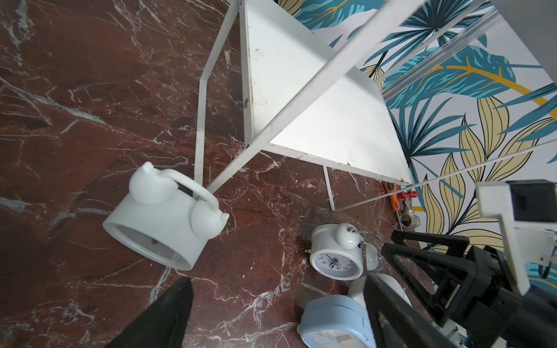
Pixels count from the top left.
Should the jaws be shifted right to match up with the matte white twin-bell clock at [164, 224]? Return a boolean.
False

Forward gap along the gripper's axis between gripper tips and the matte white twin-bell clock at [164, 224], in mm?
Looks like 60 mm.

